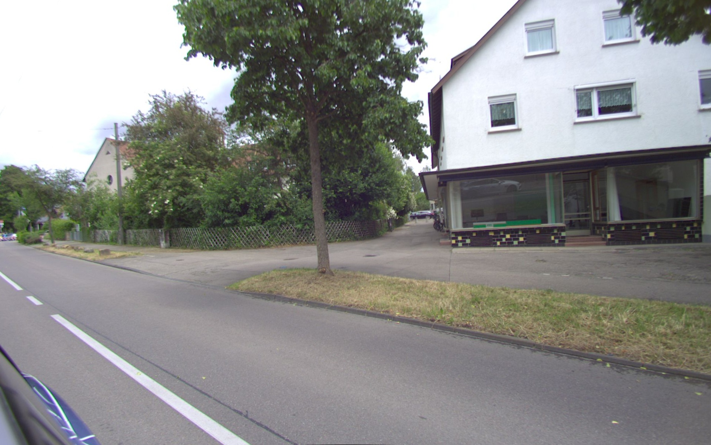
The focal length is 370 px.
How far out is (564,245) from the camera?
1321 cm

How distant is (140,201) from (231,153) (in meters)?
7.22

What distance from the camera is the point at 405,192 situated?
3738cm

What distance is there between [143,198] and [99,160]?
45.0 m

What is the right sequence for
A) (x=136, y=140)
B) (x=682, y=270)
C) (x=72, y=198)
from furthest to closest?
(x=72, y=198) → (x=136, y=140) → (x=682, y=270)

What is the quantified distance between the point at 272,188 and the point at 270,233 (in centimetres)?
338

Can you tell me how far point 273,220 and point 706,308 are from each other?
57.1 ft

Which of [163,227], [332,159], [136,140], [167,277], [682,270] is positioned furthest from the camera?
[163,227]

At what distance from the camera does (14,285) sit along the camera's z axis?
1089 centimetres

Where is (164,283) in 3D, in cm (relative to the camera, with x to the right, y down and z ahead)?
(-541, 177, 1079)

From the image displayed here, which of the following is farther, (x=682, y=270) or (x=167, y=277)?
(x=167, y=277)

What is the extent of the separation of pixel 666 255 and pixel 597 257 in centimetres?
159

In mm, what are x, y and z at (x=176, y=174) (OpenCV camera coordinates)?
(-9603, -2493, 20398)

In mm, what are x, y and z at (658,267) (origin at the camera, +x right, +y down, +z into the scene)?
(6884, 998, 8239)

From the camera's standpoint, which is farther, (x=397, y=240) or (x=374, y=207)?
(x=374, y=207)

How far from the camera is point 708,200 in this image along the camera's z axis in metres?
12.0

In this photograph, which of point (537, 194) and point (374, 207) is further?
point (374, 207)

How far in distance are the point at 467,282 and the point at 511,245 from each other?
6.91 meters

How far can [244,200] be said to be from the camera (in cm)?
1924

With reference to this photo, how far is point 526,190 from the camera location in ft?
62.7

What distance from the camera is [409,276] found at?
8.90m

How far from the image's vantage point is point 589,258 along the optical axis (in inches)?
393

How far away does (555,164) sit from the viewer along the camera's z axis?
503 inches
